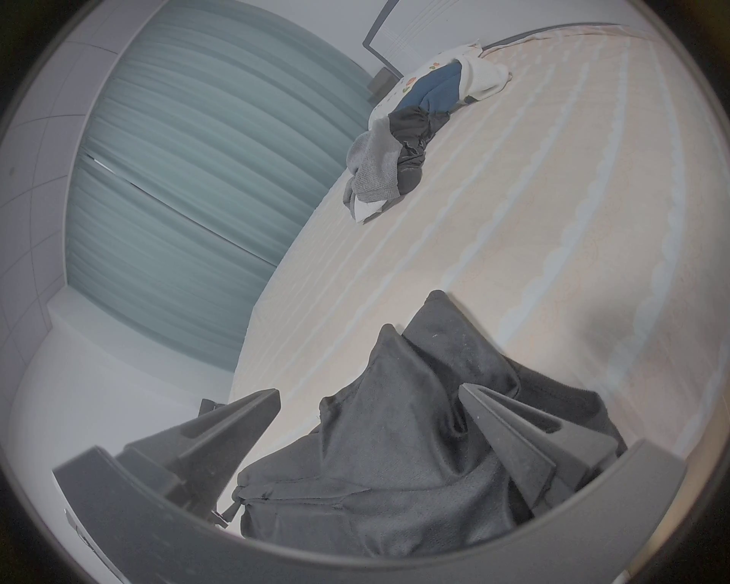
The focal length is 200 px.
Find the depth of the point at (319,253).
~0.591 m
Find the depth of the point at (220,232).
~1.327 m
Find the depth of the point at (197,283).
~1.488 m
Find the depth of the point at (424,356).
~0.169 m
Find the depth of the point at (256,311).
~1.194 m
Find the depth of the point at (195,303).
~1.579 m
